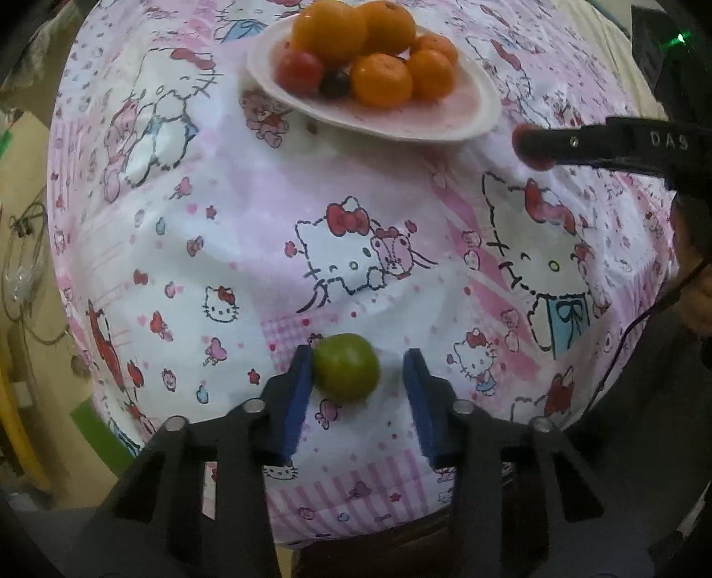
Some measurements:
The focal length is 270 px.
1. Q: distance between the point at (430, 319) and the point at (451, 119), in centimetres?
about 14.8 centimetres
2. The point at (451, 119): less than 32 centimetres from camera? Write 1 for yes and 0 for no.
1
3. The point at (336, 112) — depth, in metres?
about 0.155 metres
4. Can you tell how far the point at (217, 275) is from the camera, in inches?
about 4.5 inches
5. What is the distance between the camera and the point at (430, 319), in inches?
about 5.6 inches
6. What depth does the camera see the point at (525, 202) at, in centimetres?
about 17.4 centimetres
